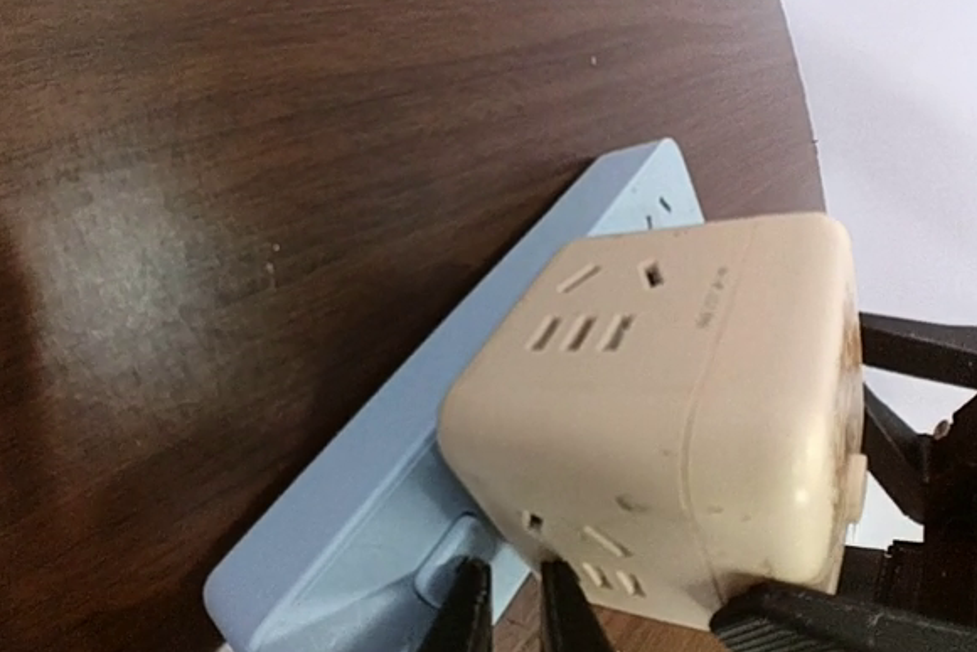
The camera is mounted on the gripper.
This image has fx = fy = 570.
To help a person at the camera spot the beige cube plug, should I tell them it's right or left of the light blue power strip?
right
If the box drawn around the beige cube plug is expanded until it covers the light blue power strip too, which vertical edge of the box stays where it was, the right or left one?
right
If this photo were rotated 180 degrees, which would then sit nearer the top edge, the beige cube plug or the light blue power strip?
the light blue power strip
